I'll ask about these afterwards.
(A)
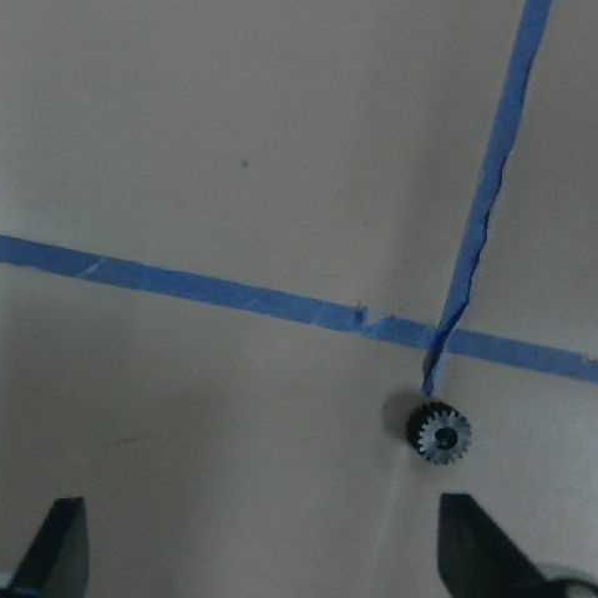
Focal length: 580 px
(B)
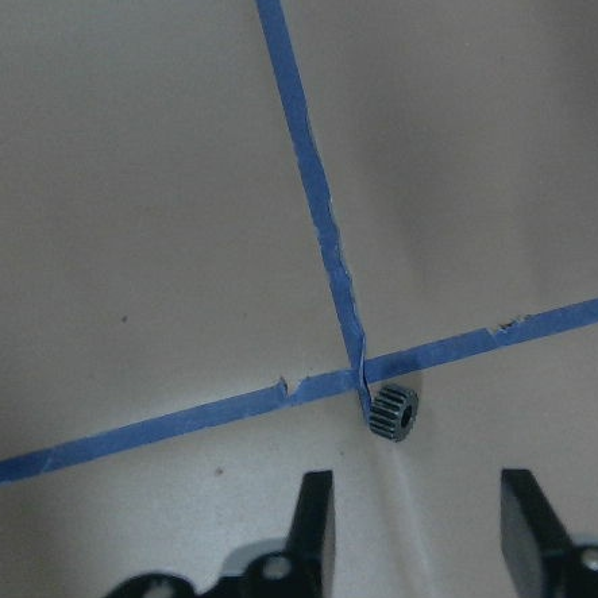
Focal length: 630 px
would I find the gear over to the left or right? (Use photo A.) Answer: right
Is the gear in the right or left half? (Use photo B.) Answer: right
